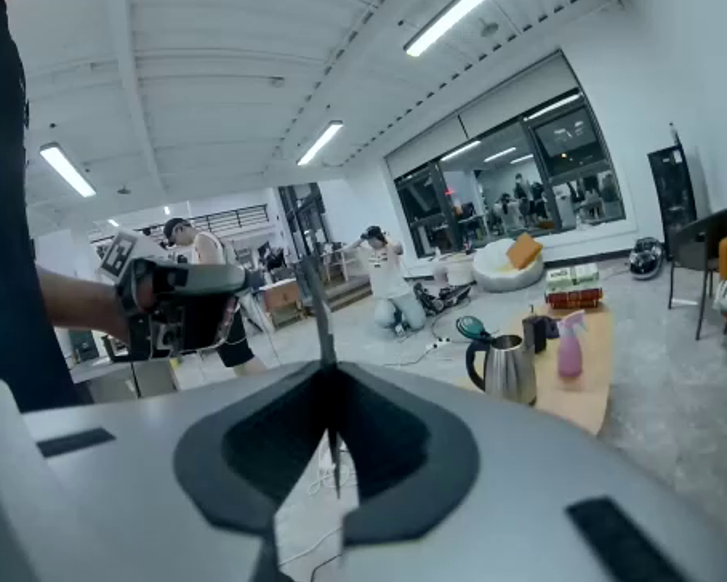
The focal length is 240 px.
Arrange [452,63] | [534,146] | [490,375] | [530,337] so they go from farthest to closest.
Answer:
[534,146]
[452,63]
[530,337]
[490,375]

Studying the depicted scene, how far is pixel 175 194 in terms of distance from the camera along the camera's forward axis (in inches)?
114.61

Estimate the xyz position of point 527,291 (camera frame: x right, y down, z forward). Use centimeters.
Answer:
(185.7, 5.3, 252.5)

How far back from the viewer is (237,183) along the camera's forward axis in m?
3.519

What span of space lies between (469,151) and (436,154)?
55.7 centimetres

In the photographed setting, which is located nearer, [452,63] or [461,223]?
[452,63]

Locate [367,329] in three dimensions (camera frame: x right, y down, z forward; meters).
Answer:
(0.051, 0.485, 3.072)

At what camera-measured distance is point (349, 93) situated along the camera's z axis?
7.703ft

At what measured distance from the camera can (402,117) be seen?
133.43 inches

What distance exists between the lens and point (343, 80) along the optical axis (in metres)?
1.868

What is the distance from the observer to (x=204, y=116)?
178.5 cm

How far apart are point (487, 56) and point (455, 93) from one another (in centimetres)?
68.7

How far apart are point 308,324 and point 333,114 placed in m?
3.230

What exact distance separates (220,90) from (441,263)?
147.72 inches

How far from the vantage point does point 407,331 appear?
2.637 metres

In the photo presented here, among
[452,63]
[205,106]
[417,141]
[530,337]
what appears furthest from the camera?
[417,141]

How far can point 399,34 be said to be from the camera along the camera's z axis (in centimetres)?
153.6

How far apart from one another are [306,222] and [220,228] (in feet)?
6.810

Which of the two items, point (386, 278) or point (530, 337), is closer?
point (530, 337)

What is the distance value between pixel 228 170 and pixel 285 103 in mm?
1665

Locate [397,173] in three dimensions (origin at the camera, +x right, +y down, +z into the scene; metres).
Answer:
(0.705, -2.236, 4.309)

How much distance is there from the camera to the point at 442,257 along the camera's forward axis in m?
3.966

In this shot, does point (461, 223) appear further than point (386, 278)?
Yes
